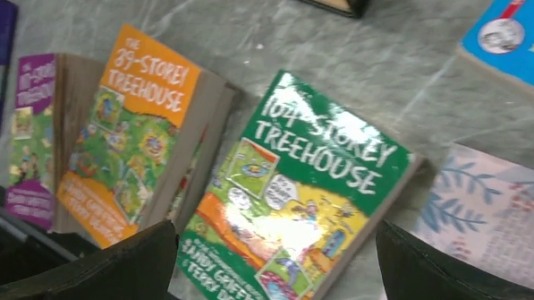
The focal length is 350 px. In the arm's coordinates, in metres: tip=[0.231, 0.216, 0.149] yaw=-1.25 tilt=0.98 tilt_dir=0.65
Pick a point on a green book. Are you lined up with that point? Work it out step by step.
Green book: pixel (294, 207)
Spot straight below the gripper: (349, 217)
Error right in the image ≈ -0.044 m
Error up in the image ≈ 0.006 m
Image right, in the arm's axes = (cos(yaw), sin(yaw)) = (cos(-1.25), sin(-1.25)) = (0.315, -0.949)
Image up, in the arm's axes = (-sin(yaw), cos(yaw)) = (0.949, 0.315)
Move = error right · image right + error up · image up = -0.044 · (0.315, -0.949) + 0.006 · (0.949, 0.315) = (-0.008, 0.044) m
Target = tip + move = (0.231, 0.216) + (-0.008, 0.044) = (0.223, 0.260) m
Length of the move = √((-0.008)² + 0.044²) = 0.045 m
Lined up (within 0.02 m)? 0.045 ≥ 0.02, so no
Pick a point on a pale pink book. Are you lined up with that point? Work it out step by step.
Pale pink book: pixel (504, 216)
Spot straight below the gripper: (349, 217)
Error right in the image ≈ 0.095 m
Error up in the image ≈ 0.002 m
Image right, in the arm's axes = (cos(yaw), sin(yaw)) = (cos(-1.25), sin(-1.25)) = (0.315, -0.949)
Image up, in the arm's axes = (-sin(yaw), cos(yaw)) = (0.949, 0.315)
Move = error right · image right + error up · image up = 0.095 · (0.315, -0.949) + 0.002 · (0.949, 0.315) = (0.032, -0.090) m
Target = tip + move = (0.231, 0.216) + (0.032, -0.090) = (0.263, 0.126) m
Length of the move = √(0.032² + (-0.090)²) = 0.096 m
Lined up (within 0.02 m)? 0.096 ≥ 0.02, so no
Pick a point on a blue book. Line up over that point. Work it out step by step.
Blue book: pixel (522, 28)
Spot straight below the gripper: (349, 217)
Error right in the image ≈ 0.106 m
Error up in the image ≈ 0.113 m
Image right, in the arm's axes = (cos(yaw), sin(yaw)) = (cos(-1.25), sin(-1.25)) = (0.315, -0.949)
Image up, in the arm's axes = (-sin(yaw), cos(yaw)) = (0.949, 0.315)
Move = error right · image right + error up · image up = 0.106 · (0.315, -0.949) + 0.113 · (0.949, 0.315) = (0.141, -0.065) m
Target = tip + move = (0.231, 0.216) + (0.141, -0.065) = (0.372, 0.151) m
Length of the move = √(0.141² + (-0.065)²) = 0.155 m
Already lined up (within 0.02 m)? 0.155 ≥ 0.02, so no
